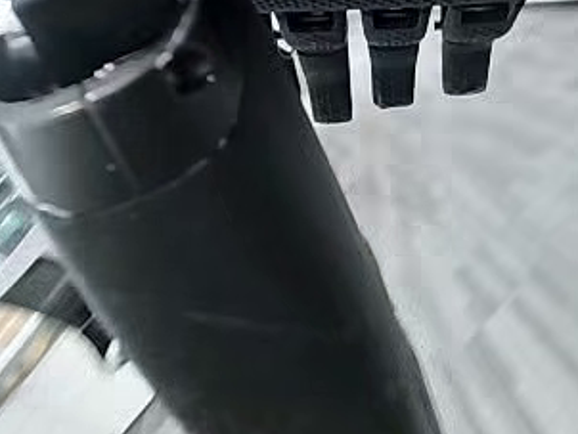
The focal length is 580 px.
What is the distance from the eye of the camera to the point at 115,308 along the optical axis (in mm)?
68

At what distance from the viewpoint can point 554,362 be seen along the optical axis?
37.68 inches

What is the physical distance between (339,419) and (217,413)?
0.016m

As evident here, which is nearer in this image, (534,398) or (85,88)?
(85,88)

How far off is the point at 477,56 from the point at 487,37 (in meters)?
0.011

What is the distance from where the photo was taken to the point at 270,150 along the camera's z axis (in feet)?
0.209

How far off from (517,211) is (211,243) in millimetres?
1345

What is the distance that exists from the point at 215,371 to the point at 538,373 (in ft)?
3.359

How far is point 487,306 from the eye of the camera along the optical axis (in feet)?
3.925

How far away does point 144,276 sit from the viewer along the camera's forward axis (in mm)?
65

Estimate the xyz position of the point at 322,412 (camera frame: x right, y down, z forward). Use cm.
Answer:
(0.4, 2.5, 7.7)

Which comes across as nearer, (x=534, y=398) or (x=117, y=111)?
(x=117, y=111)

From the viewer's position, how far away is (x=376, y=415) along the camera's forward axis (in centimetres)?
7.9

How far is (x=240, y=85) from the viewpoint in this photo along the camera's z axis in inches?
2.38

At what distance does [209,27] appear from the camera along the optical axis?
57 mm

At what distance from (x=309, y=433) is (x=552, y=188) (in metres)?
1.300

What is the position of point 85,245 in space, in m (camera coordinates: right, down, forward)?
(-0.021, 0.003, 0.063)

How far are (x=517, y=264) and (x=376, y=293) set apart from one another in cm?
120.6

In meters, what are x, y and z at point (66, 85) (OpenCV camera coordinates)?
(-0.022, -0.013, 0.059)

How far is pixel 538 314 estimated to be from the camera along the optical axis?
1.055m
